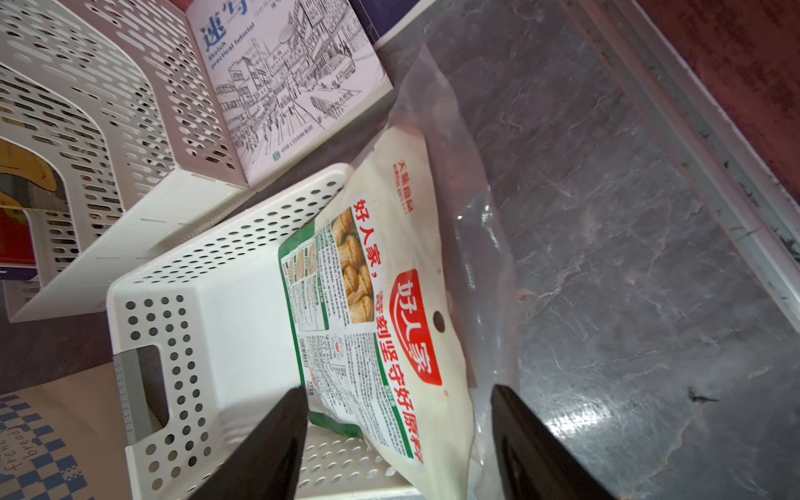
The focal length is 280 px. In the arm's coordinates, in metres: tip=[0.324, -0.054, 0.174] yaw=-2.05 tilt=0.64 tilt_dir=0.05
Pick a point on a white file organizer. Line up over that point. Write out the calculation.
White file organizer: at (201, 303)
Going straight down, the gripper lands at: (425, 368)
Error right in the picture ≈ -0.315 m
Error up in the picture ≈ 0.001 m
Picture right, in the arm's axes = (cos(yaw), sin(yaw)) = (cos(-2.05), sin(-2.05)) = (-0.461, -0.887)
Picture up, in the arm's axes = (-sin(yaw), cos(yaw)) = (0.887, -0.461)
Move = error right × picture right + error up × picture up = -0.315 × (-0.461, -0.887) + 0.001 × (0.887, -0.461) = (0.146, 0.279) m
New position = tip + move = (0.324, -0.054) + (0.146, 0.279) = (0.470, 0.225) m
Length of the move = √(0.146² + 0.279²) = 0.315 m
Lined up already (within 0.02 m)? 0.315 ≥ 0.02, so no
